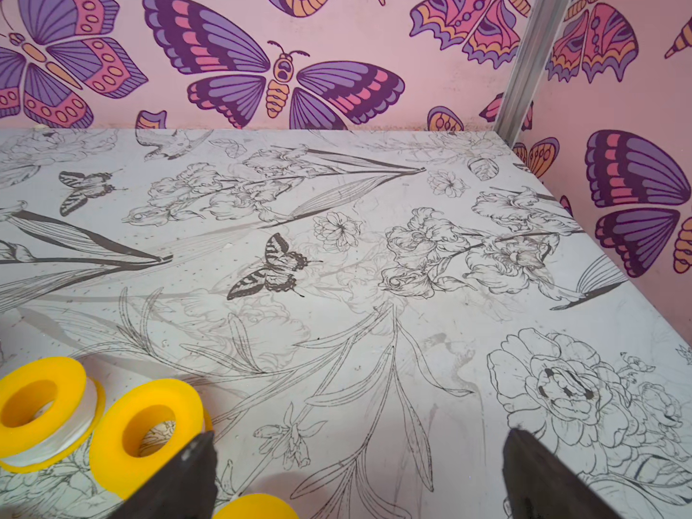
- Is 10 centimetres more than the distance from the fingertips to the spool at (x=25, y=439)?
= Nope
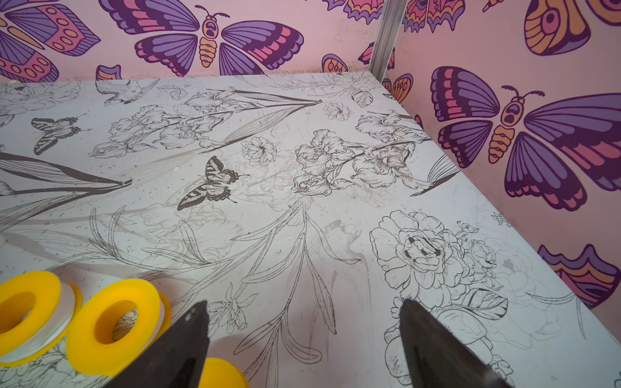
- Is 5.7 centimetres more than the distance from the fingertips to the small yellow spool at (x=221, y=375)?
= Nope
